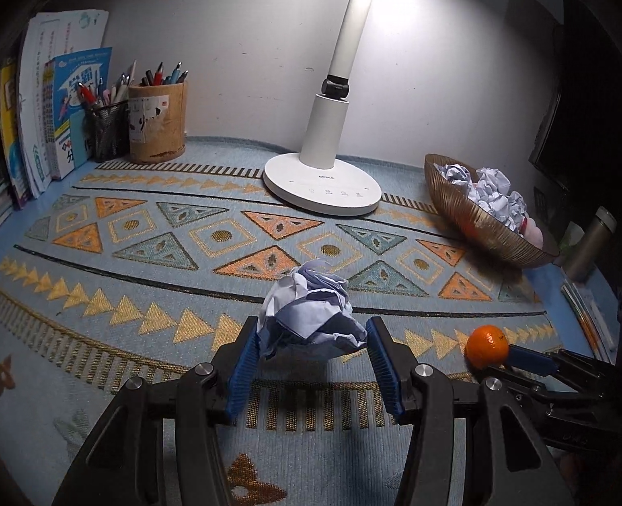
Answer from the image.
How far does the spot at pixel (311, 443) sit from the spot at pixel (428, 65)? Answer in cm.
It comes to 48 cm.
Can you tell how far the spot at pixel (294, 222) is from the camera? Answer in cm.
Depth: 25 cm.
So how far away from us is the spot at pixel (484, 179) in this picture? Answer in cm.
About 27 cm.
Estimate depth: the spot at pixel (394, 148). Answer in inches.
I'd estimate 15 in.
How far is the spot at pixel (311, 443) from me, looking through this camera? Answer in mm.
Close to 103 mm.
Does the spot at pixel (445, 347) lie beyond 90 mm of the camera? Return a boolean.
True
